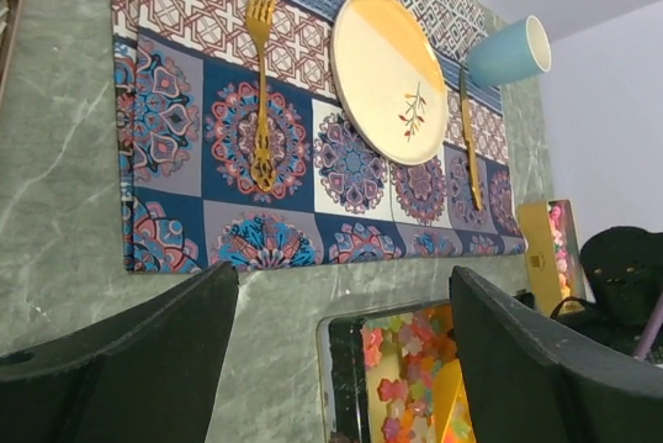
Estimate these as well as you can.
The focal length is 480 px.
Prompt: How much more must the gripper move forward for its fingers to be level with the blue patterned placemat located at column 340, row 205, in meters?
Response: about 0.237 m

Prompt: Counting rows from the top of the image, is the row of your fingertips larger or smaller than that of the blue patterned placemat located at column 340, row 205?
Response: larger

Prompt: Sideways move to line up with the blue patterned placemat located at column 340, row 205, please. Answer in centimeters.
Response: left by 1.8 cm

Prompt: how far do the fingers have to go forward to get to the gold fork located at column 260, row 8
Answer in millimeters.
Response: about 348 mm

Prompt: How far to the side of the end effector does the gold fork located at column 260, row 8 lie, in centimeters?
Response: left by 9.2 cm

